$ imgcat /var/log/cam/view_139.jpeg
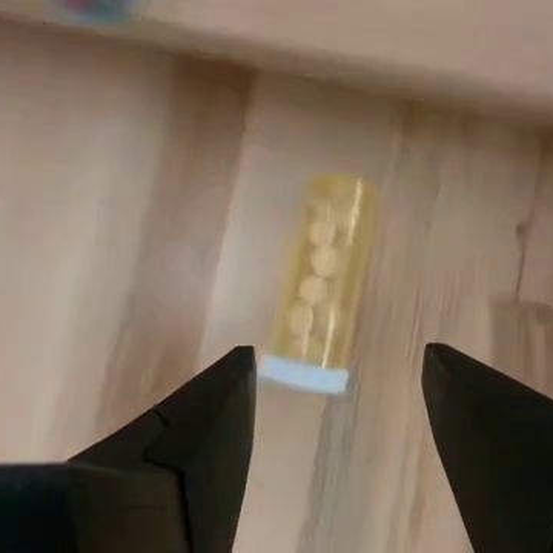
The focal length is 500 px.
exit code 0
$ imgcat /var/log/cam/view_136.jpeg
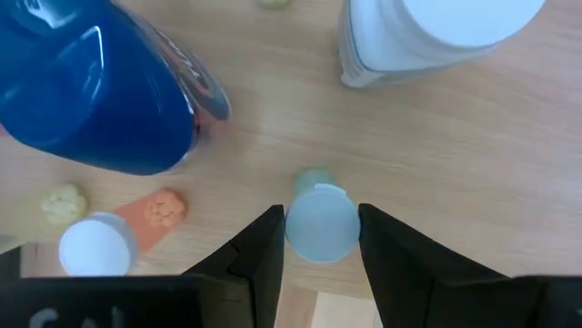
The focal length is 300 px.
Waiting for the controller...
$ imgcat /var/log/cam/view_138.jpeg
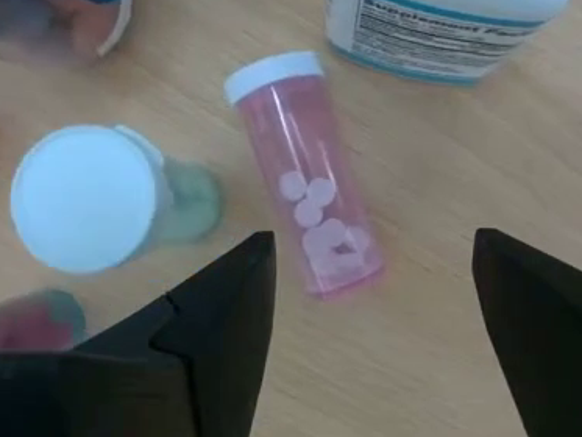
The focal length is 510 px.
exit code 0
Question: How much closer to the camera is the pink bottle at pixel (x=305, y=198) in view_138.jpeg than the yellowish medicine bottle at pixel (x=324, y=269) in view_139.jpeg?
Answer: 1 inch.

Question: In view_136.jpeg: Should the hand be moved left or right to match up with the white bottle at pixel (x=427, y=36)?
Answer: Right.

